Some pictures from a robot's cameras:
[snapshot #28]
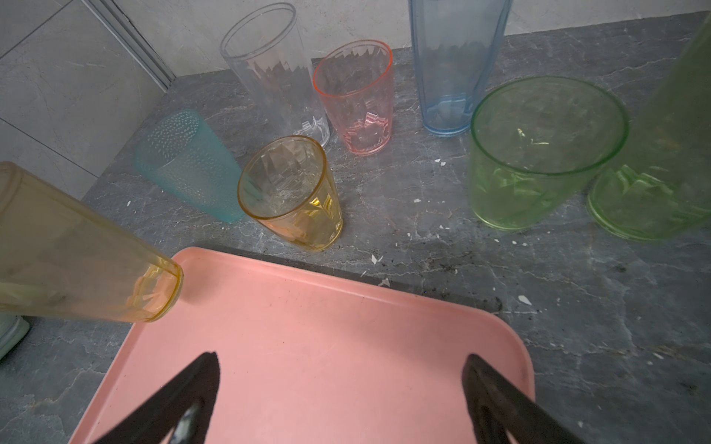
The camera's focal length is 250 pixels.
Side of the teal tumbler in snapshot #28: left.
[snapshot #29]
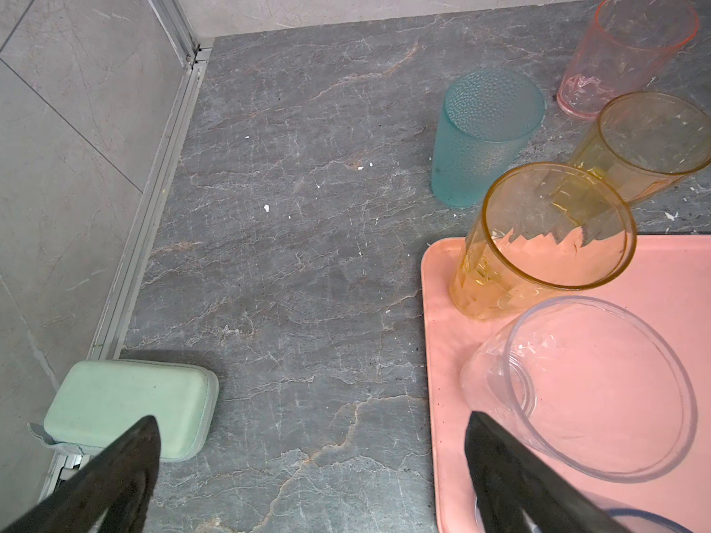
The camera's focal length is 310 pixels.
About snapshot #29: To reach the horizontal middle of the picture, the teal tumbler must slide left.
